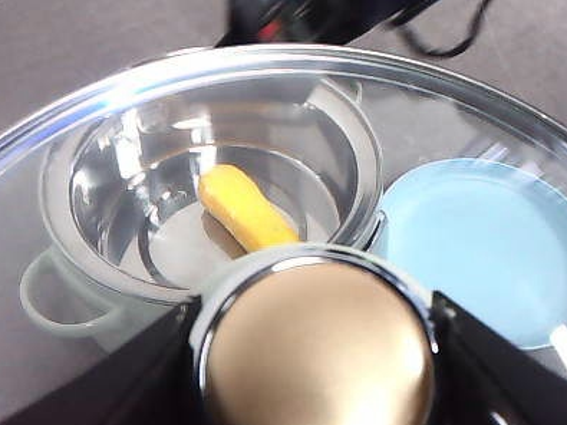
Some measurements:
Input: Looking at this photo, would you say point (240, 348) is nearer to the camera than point (29, 72)? True or false?
Output: True.
Input: Point (254, 216) — depth?
Output: 50.3 centimeters.
Input: Can you estimate how far point (167, 214) is from point (29, 72)?
Output: 29.5 centimeters.
Input: Is point (195, 332) nearer than 20 centimeters to the camera or not? True or false?
Output: True.
Input: Let me check the distance from point (46, 264) to point (240, 348).
Output: 35.8 centimeters.
Input: Along the camera's depth axis, how much farther is point (20, 32) than point (167, 214)?
Output: 21.8 centimeters.
Input: Estimate the distance from the camera to point (46, 264).
Output: 43.2 centimeters.
